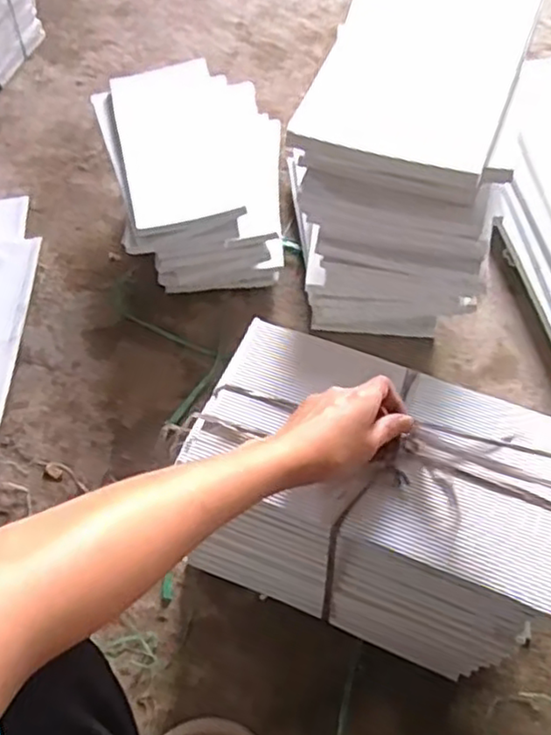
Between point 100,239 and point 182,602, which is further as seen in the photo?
point 100,239

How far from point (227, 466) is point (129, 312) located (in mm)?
545

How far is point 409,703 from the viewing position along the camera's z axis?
0.62 meters

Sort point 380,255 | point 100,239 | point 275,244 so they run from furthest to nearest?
point 100,239 > point 275,244 > point 380,255

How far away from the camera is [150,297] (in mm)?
884

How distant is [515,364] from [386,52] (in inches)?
15.61

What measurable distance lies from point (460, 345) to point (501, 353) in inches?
1.95

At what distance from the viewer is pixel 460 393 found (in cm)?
55.8

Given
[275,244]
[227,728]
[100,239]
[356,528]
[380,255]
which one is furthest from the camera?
[100,239]

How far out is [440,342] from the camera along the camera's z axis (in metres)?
0.85

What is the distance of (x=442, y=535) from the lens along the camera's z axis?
473 mm

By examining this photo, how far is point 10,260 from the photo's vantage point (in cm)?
87.8

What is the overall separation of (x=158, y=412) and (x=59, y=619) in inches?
20.52

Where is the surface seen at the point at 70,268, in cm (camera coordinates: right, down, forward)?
(-27.7, -13.2, 90.6)

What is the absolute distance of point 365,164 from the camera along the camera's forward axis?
574mm

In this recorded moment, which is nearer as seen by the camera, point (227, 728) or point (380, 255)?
point (227, 728)

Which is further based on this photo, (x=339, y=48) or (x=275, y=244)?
(x=275, y=244)

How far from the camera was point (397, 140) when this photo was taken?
0.57 m

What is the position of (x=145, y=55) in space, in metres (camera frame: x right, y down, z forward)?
(-0.226, -0.531, 1.197)

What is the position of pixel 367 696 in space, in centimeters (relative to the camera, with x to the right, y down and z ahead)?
(8.5, 30.7, 62.4)

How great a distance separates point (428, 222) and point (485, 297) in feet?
1.04

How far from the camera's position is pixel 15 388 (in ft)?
2.61

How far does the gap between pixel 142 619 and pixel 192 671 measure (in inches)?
2.78
